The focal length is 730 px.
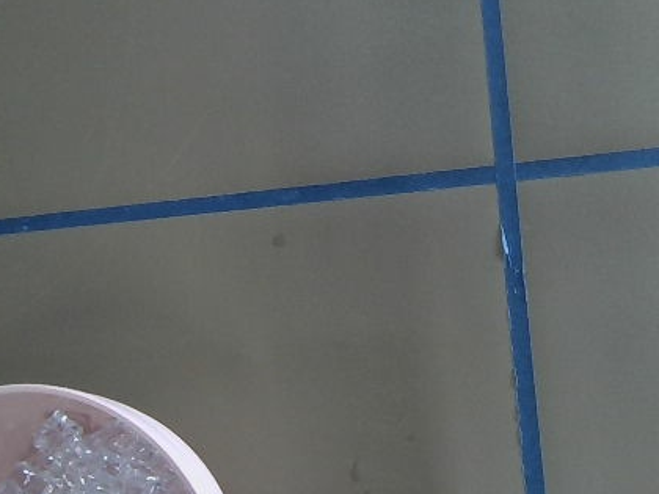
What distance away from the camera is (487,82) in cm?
40.5

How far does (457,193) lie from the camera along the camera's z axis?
15.81 inches

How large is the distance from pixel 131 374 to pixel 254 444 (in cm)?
8.6

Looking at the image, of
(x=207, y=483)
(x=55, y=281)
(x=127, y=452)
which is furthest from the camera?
(x=55, y=281)

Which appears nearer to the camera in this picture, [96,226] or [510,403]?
[510,403]

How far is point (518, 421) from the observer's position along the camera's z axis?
0.383 m

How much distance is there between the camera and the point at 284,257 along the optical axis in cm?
41.7

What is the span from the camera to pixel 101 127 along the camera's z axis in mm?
448

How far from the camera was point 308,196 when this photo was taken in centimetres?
41.8

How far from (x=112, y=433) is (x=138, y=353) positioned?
0.193 feet

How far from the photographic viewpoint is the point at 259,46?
17.05 inches

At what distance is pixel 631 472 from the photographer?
1.214 feet

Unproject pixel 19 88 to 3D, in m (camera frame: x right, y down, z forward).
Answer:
(-0.197, -0.101, 0.462)

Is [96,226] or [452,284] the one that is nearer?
[452,284]

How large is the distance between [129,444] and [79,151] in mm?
184

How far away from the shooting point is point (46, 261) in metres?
0.447

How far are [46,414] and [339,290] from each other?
17.0cm

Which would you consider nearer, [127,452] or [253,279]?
[127,452]

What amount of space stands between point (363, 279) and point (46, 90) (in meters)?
0.235

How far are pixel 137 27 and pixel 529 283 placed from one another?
0.281m

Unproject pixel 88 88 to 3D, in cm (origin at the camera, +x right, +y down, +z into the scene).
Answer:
(-15.0, -9.8, 45.3)

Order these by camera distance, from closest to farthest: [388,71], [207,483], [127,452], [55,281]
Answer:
1. [207,483]
2. [127,452]
3. [388,71]
4. [55,281]

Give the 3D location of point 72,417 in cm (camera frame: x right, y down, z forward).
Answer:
(-13.6, 9.1, 38.5)
